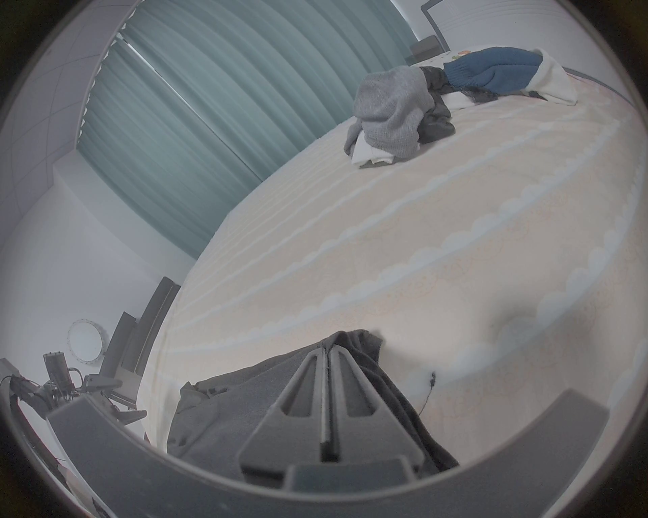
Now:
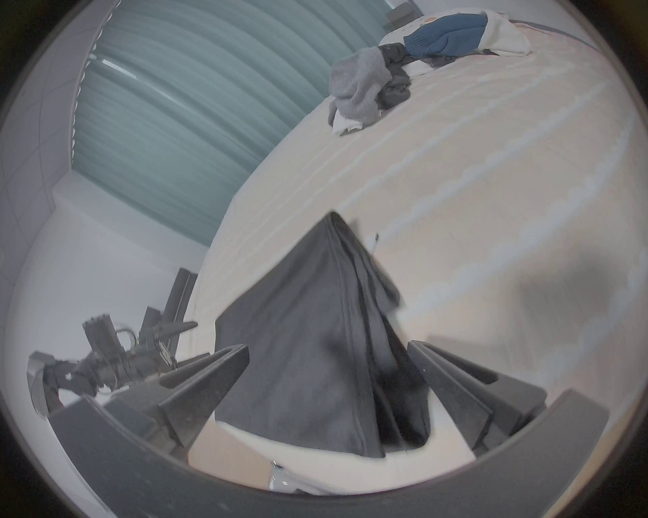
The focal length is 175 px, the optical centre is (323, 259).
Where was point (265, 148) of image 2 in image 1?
[268, 167]
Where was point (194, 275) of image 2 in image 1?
[176, 288]
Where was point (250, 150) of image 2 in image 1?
[252, 166]
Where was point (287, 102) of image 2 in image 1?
[297, 123]
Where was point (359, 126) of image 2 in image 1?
[389, 160]
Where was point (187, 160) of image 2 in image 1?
[187, 167]
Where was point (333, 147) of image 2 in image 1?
[351, 182]
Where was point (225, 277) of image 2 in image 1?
[198, 319]
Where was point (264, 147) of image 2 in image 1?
[267, 166]
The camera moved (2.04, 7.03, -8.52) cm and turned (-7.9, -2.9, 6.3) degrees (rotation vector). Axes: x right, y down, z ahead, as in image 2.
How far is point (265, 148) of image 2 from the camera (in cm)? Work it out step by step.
Match in image 1: (268, 167)
Lens distortion: too large to triangulate
Depth ≈ 134.1 cm
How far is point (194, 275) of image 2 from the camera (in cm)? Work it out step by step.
Match in image 1: (176, 288)
Lens distortion: too large to triangulate
Depth ≈ 203.8 cm
